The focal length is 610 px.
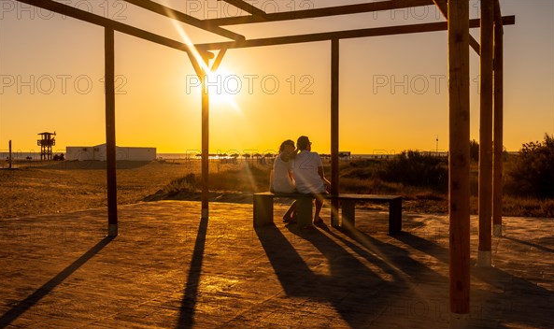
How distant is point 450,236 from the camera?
432 centimetres

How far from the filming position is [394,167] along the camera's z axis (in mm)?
27215

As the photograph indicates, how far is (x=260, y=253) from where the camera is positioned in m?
7.52

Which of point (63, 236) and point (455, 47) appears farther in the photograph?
point (63, 236)

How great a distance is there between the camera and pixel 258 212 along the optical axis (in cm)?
1009

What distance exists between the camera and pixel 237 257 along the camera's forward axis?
727cm

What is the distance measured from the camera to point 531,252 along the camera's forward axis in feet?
25.1

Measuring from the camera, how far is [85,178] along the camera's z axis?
1666 inches

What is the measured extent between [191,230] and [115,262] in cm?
277

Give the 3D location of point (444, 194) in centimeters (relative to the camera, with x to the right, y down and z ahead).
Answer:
(541, 98, 1959)

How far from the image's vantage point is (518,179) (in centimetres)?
1990

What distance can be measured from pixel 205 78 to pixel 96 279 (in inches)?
228

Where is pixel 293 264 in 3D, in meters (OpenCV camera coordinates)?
(0.19, 1.13, 6.82)

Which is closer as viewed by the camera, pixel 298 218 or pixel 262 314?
pixel 262 314

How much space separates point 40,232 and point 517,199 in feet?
42.1

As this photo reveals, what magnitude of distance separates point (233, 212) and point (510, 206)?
721 cm

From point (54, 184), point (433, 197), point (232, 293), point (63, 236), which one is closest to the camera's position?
point (232, 293)

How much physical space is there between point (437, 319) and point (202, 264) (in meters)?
3.01

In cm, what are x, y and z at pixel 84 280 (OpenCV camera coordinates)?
(-190, 115, 599)

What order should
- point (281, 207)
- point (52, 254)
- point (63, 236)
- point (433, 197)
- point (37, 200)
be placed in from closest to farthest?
point (52, 254), point (63, 236), point (281, 207), point (433, 197), point (37, 200)

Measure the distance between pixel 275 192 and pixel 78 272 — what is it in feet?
14.8

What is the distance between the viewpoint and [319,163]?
980 centimetres
